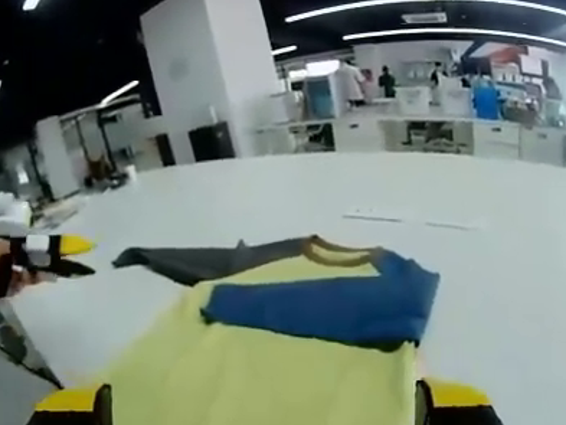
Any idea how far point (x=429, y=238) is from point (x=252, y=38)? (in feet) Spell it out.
Eleven feet

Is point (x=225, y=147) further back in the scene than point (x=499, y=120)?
Yep

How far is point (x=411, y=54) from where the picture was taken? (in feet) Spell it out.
Twenty-four feet

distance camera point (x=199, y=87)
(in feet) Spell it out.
Ten feet

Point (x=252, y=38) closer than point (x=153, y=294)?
Nope

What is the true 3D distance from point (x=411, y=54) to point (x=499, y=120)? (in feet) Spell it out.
Twenty-three feet

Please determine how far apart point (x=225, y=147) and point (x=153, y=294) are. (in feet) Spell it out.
Nine feet

